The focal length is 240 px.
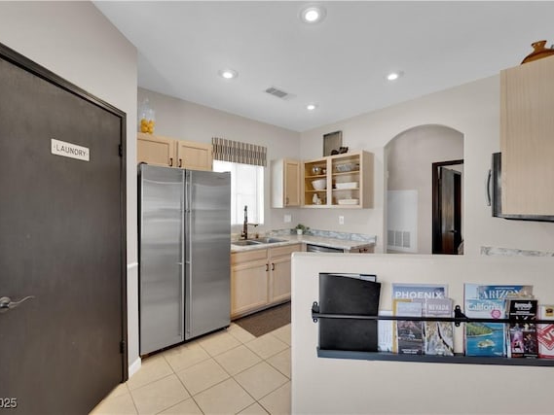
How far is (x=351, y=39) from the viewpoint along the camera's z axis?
1.91m

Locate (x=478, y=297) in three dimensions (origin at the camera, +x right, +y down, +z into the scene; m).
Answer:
(0.82, 0.37, 0.97)

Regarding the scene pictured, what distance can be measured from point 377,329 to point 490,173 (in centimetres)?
211

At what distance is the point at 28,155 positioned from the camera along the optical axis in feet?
3.95

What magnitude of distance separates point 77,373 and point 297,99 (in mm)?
3300

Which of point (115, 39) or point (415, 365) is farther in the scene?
point (115, 39)

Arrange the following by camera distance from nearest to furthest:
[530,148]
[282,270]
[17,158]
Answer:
[530,148] → [17,158] → [282,270]

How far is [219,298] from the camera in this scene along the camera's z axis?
2.61m

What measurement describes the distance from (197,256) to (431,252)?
3704 millimetres

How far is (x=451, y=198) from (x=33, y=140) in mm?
5235

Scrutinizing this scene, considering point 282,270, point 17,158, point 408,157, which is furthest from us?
point 408,157

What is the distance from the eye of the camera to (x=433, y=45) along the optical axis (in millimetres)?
1987

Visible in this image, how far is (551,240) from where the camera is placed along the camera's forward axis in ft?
6.91

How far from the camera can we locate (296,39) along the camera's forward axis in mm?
1907

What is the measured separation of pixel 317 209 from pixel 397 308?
127 inches

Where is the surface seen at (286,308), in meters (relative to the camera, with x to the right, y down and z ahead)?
(0.13, 1.43, 3.32)

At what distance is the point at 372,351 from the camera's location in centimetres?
103

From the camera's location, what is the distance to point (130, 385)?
6.00 ft

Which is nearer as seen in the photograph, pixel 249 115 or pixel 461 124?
pixel 461 124

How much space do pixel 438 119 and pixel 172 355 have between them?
3855mm

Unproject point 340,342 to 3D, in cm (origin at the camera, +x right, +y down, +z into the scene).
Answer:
(28, 59, 104)

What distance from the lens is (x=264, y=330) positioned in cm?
269
